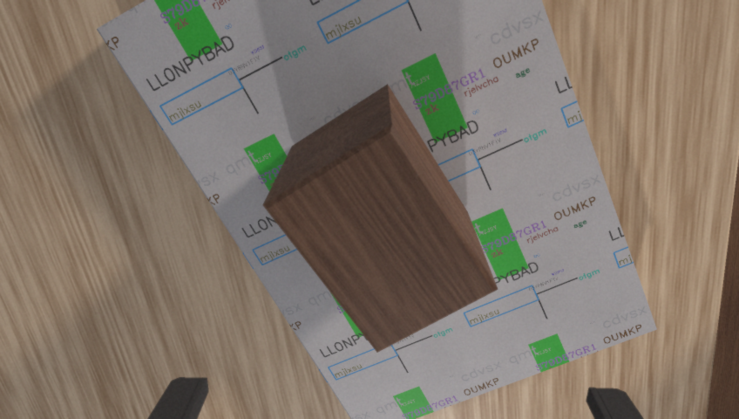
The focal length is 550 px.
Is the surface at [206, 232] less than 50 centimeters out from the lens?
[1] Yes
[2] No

1

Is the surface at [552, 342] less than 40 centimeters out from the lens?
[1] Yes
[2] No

1

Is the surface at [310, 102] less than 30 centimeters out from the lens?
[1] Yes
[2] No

1

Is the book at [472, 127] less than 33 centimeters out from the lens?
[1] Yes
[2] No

1

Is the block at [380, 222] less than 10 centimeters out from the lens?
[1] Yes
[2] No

2

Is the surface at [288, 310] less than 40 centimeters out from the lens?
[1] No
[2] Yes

2

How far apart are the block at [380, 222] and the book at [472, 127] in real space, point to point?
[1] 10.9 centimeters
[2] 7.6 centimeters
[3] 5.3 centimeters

2

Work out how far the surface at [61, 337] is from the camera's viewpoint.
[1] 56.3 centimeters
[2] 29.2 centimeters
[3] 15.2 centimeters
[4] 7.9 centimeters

2

